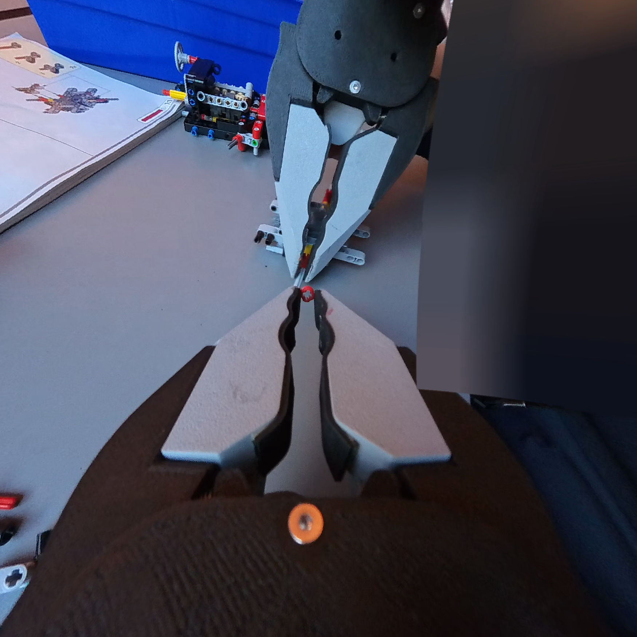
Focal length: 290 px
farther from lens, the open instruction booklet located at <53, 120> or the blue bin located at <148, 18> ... the blue bin
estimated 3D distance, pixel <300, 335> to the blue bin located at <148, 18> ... 15 inches
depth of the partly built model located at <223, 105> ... 11 inches
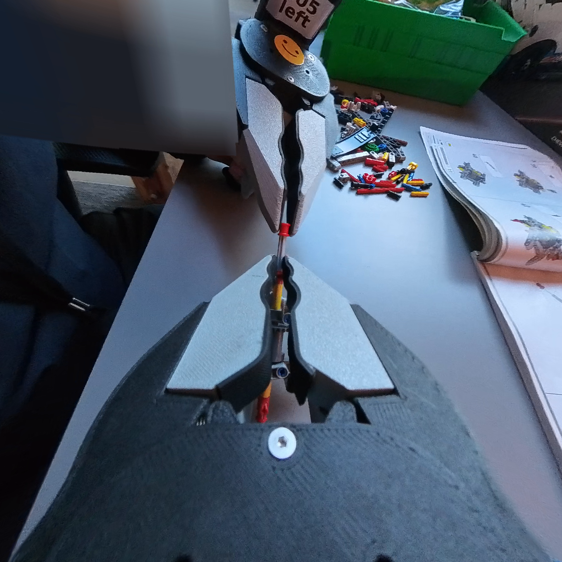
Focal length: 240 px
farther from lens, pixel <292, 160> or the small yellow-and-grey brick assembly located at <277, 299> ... pixel <292, 160>
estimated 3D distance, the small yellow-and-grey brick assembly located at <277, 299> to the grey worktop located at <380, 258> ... 6 inches
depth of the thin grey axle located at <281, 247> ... 6 inches
